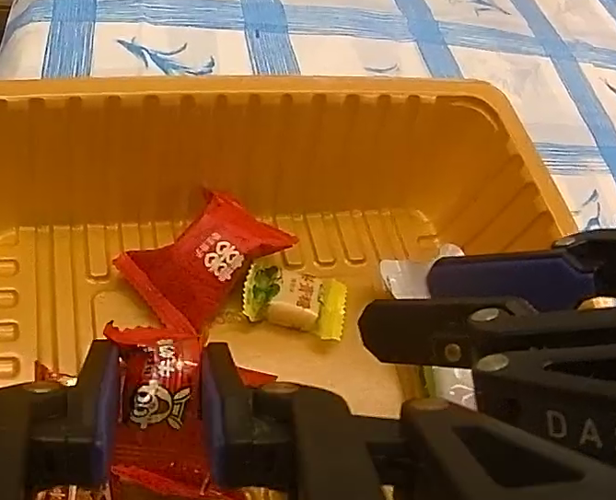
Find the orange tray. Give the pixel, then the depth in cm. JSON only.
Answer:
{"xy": [197, 97], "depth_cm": 27.8}

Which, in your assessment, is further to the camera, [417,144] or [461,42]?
[461,42]

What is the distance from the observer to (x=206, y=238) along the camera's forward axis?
0.917 ft

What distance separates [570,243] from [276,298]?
0.133 m

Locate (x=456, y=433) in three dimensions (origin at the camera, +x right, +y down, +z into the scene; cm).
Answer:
(2.1, 2.6, 9.3)

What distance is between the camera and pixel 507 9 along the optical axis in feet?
1.687

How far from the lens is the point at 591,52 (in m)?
0.511

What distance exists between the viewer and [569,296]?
0.194 m

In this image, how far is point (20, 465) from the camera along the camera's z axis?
74 millimetres

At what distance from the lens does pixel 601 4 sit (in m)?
0.573

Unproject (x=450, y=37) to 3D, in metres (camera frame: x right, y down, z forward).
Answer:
(0.105, -0.147, 0.465)

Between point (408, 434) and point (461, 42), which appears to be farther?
point (461, 42)

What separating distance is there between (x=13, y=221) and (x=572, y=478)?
10.58 inches

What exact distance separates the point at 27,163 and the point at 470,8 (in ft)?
1.201

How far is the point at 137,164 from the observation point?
0.290m

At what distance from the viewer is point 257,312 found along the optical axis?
11.33 inches

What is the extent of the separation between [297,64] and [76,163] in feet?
0.574

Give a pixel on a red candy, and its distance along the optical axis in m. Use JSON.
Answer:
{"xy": [158, 406], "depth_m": 0.142}

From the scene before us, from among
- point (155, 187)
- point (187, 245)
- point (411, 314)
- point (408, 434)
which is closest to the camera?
point (408, 434)
